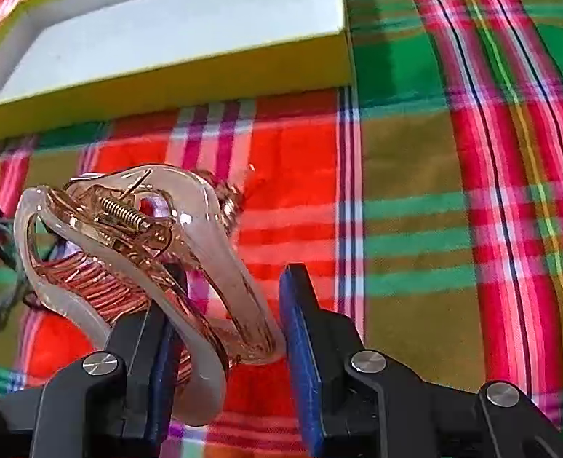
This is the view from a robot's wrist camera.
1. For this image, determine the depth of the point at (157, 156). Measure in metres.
0.215 metres
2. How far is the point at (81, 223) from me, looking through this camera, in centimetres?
10.7 centimetres
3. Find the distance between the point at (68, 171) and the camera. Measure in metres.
0.224 metres
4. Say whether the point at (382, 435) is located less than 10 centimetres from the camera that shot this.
yes
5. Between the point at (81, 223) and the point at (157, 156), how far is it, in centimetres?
11.4 centimetres
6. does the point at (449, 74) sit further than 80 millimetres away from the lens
yes
